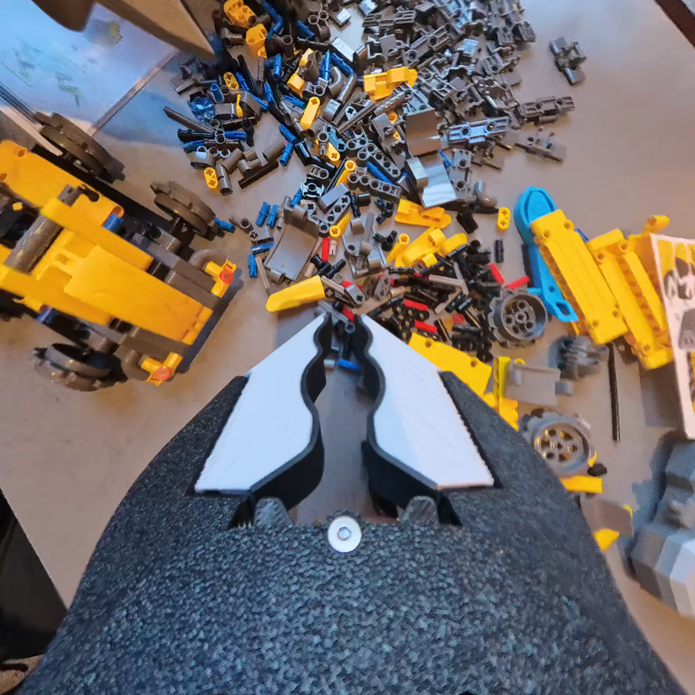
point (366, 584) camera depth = 0.05 metres
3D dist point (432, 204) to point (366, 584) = 0.21 metres
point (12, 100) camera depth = 0.20 metres
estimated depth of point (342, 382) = 0.19 metres
